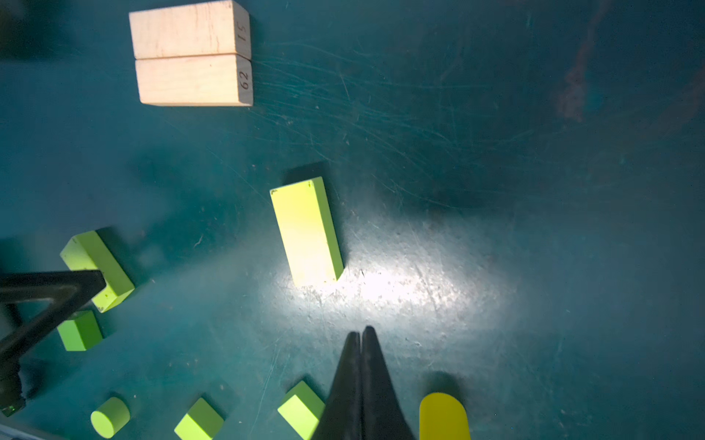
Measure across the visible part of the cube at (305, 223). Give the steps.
Real span: about 6.0 cm
Endpoints: (295, 183), (320, 283)
Apparent span = sqrt((320 - 295)^2 + (283 - 183)^2) = 103 px
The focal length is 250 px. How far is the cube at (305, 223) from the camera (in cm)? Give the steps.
Distance from the camera = focal length * real span / apparent span = 250 * 6.0 / 103 = 14.6 cm
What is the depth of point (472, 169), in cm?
13.4
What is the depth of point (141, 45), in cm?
15.3
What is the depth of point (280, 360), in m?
0.193
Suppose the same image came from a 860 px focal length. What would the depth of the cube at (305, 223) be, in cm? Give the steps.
Distance from the camera = focal length * real span / apparent span = 860 * 6.0 / 103 = 50.1 cm
